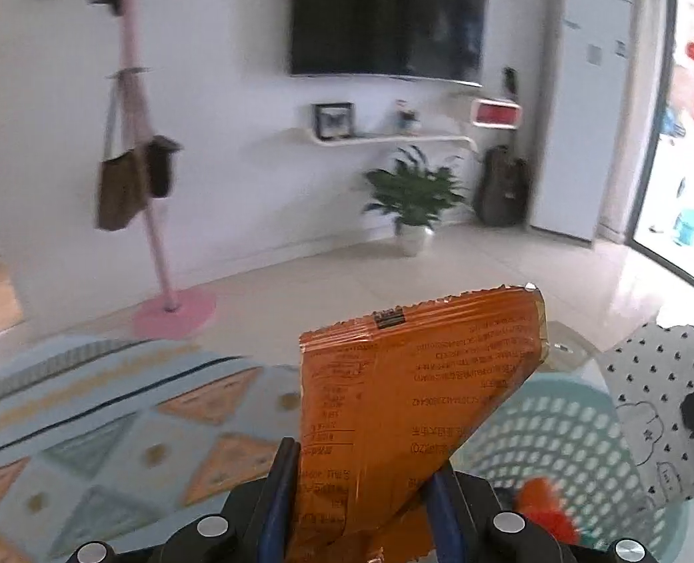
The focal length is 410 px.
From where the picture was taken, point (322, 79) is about 164.9 centimetres away.
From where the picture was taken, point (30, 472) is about 20.0 centimetres away.
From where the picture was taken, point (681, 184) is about 257.2 centimetres away.
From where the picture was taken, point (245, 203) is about 175.9 centimetres away.
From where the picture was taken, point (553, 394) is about 40.7 centimetres away.
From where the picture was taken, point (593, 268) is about 208.4 centimetres away.
